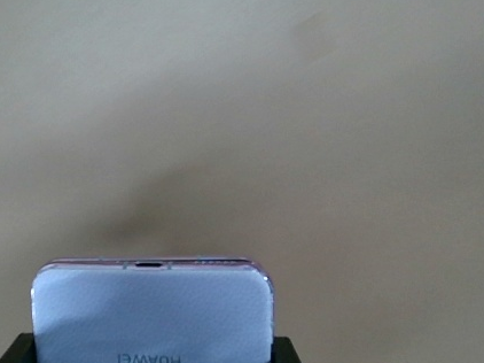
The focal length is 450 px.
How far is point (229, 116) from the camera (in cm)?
32.4
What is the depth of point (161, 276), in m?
0.14
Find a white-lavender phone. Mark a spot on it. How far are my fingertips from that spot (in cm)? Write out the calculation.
Where the fingertips would meet: at (154, 351), depth ≈ 16.4 cm
White-lavender phone: at (154, 347), depth ≈ 13.7 cm
Forward = object depth − fingertip depth = 13.7 − 16.4 = -2.7 cm
Right of the fingertips ≈ 0.2 cm
Down from the fingertips ≈ -1.2 cm
Distance = √(forward² + right² + down²) = √((-2.7)² + 0.2² + (-1.2)²) = 3.0 cm
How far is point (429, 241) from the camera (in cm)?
35.8
